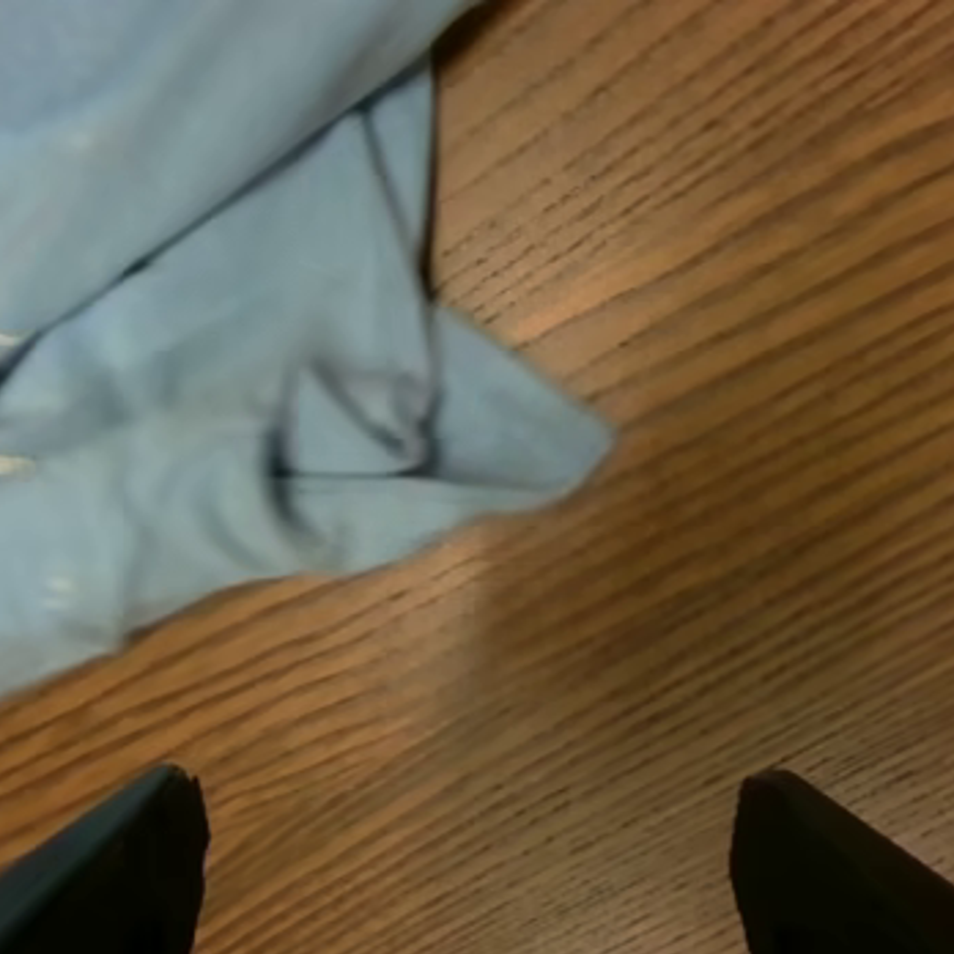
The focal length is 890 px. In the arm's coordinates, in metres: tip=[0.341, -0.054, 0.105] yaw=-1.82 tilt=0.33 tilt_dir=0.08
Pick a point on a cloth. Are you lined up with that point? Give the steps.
Cloth: pixel (45, 379)
Going straight down, the gripper lands at: (523, 585)
Offset right in the picture ≈ -0.118 m
Offset up in the picture ≈ 0.047 m
Picture right, in the arm's axes = (cos(yaw), sin(yaw)) = (cos(-1.82), sin(-1.82)) = (-0.247, -0.969)
Picture up, in the arm's axes = (-sin(yaw), cos(yaw)) = (0.969, -0.247)
Move = offset right × picture right + offset up × picture up = -0.118 × (-0.247, -0.969) + 0.047 × (0.969, -0.247) = (0.075, 0.103) m
Goal = tip + move = (0.341, -0.054) + (0.075, 0.103) = (0.416, 0.049) m
Distance to move = √(0.075² + 0.103²) = 0.127 m
Lined up (within 0.02 m)? 0.127 ≥ 0.02, so no
